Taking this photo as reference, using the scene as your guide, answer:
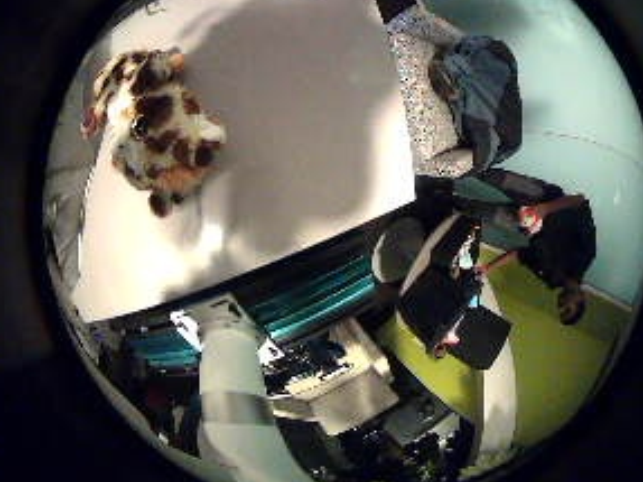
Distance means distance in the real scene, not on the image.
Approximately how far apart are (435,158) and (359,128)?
0.693m

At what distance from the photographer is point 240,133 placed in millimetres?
135

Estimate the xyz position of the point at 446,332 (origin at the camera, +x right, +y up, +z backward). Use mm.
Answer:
(477, -398, -519)

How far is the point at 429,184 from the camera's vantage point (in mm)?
1277

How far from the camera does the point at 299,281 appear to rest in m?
0.275

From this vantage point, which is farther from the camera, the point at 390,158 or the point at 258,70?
the point at 390,158

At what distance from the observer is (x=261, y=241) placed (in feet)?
0.611

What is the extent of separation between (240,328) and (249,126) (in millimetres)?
279

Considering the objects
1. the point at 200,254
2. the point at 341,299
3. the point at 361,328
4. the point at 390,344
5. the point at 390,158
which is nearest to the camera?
the point at 200,254

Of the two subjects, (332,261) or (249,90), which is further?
(332,261)

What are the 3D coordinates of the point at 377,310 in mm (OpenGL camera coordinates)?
(545, -729, -1614)

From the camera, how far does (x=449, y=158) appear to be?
21.74 inches

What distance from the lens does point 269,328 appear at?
0.955 feet

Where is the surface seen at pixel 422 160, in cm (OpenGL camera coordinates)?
(46.1, 36.1, -61.7)

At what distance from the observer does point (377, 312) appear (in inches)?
64.19

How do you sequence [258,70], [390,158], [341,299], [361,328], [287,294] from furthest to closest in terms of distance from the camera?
[361,328]
[341,299]
[287,294]
[390,158]
[258,70]

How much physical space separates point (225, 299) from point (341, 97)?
1.031ft

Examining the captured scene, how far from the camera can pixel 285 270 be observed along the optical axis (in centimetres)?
25.9

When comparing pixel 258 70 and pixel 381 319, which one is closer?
pixel 258 70

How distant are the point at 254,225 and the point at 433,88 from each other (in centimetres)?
94.1

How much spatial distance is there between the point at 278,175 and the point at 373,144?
0.126 metres

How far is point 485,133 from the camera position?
46.2 cm

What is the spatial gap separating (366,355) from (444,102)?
1.491 meters
